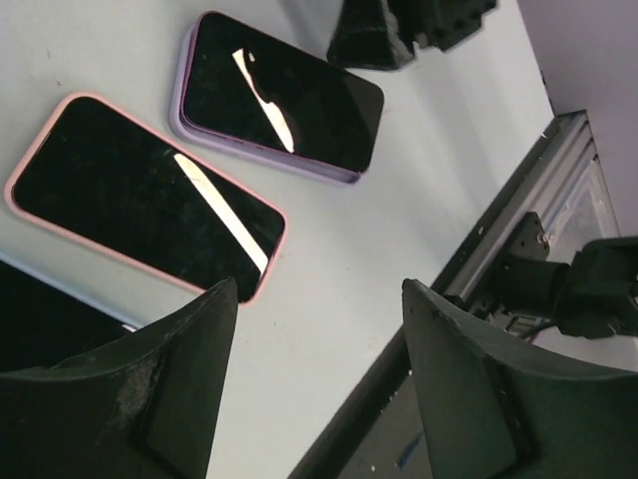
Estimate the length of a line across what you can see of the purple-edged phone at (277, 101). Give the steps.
Physical span ≈ 8.2 cm
Edge pixels: (262, 159), (293, 46)
Span in pixels = √((293 - 262)² + (159 - 46)²) = 117 px
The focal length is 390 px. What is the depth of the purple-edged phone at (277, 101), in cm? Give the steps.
Depth = focal length × physical span / span in pixels = 390 × 8.2 / 117 = 27.3 cm
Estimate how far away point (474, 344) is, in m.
0.084
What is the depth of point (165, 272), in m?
0.232
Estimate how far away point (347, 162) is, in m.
0.305
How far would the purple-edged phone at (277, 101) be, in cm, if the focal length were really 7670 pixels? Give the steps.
Depth = focal length × physical span / span in pixels = 7670 × 8.2 / 117 = 537.6 cm
